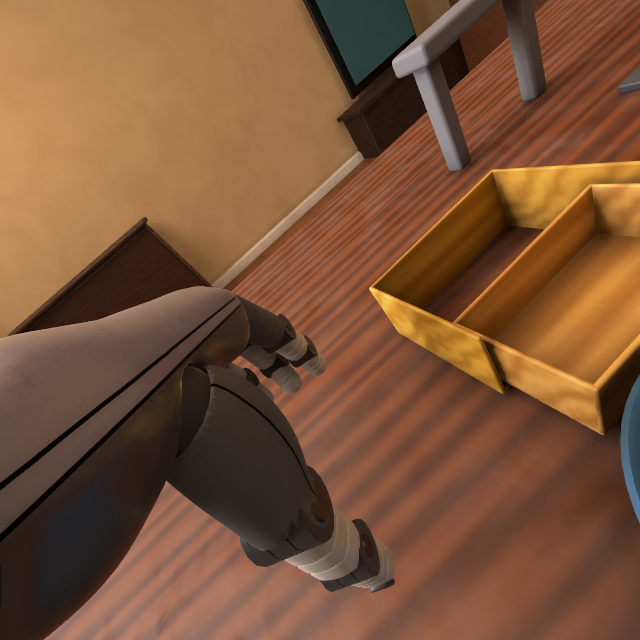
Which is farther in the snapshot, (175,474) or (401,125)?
(401,125)

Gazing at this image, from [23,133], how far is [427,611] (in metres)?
3.323

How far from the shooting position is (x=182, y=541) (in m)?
0.256

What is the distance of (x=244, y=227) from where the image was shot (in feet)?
10.177

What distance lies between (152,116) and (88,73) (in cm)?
43.8

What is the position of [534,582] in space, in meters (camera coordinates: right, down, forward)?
(0.089, 0.109, 0.133)

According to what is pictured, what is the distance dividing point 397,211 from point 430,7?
13.490 feet

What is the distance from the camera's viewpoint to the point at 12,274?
248.4 centimetres

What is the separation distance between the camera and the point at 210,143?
9.009 feet

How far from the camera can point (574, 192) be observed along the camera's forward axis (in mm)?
216

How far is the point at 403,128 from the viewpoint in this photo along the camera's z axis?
3.025 metres

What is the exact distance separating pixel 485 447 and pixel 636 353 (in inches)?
3.26

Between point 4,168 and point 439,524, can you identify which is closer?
point 439,524

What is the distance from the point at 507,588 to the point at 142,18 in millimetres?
3432

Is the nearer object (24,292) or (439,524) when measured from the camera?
(439,524)

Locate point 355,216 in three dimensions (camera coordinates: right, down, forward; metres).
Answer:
(0.054, -0.157, 0.486)

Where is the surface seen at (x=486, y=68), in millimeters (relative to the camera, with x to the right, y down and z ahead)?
(308, -466, 593)

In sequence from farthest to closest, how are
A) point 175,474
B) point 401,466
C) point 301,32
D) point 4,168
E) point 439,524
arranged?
point 301,32 > point 4,168 > point 401,466 > point 439,524 > point 175,474

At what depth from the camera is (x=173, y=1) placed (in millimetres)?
2345

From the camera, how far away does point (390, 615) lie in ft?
0.501

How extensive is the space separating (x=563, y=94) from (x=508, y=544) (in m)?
0.479

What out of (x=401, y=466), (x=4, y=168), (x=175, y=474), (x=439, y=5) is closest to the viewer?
(x=175, y=474)

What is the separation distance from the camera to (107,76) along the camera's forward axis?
2.332m
